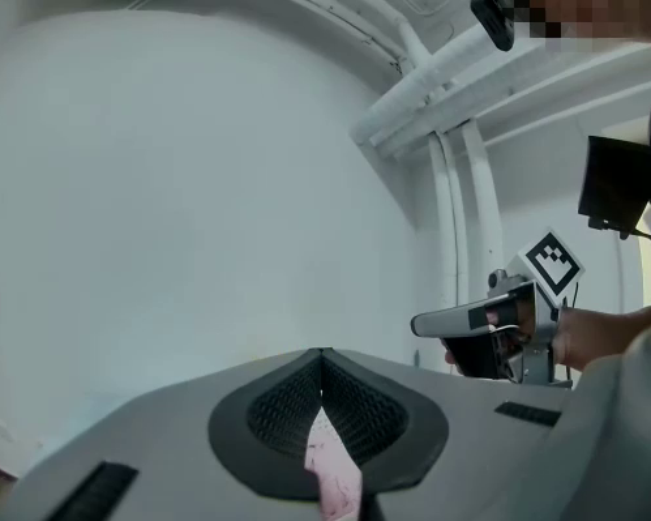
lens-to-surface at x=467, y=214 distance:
35.7in
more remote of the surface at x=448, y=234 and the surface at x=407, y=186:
the surface at x=407, y=186
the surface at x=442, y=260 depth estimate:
31.7in
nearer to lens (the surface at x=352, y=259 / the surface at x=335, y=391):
the surface at x=335, y=391
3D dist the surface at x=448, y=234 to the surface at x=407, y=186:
20.1in
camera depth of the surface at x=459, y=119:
26.3in
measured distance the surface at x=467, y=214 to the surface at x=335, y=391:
45.5in
